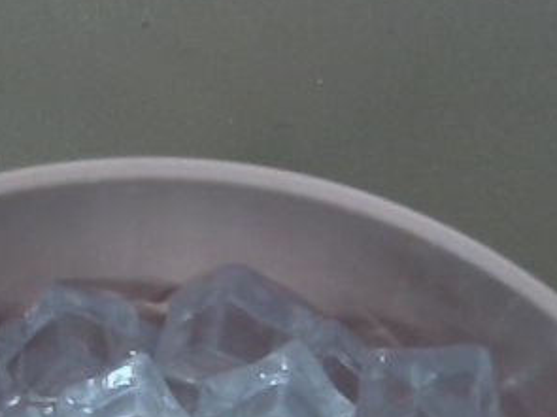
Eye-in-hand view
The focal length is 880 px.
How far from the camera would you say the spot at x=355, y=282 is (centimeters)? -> 22.0 centimeters
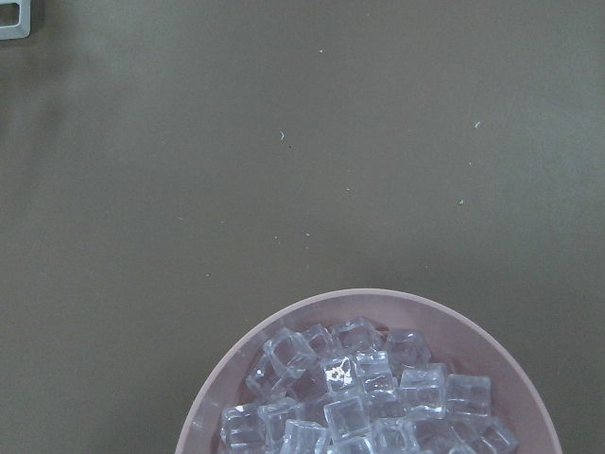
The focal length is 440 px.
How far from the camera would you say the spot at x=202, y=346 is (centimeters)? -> 31.6 centimeters
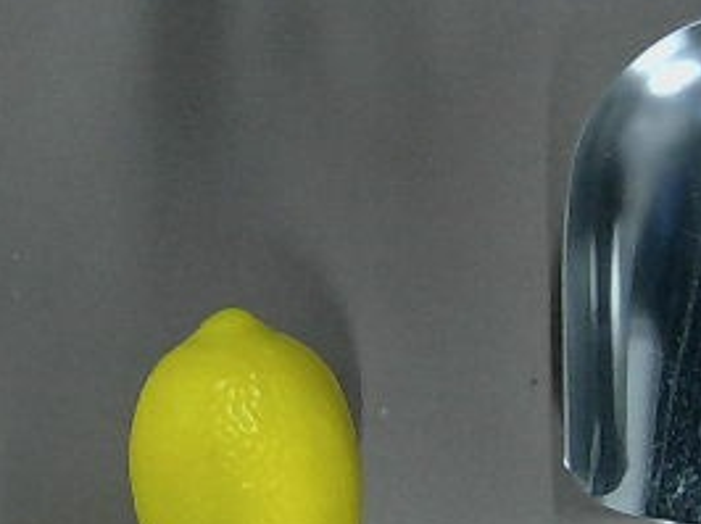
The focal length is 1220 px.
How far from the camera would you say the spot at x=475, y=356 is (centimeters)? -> 37.7 centimeters
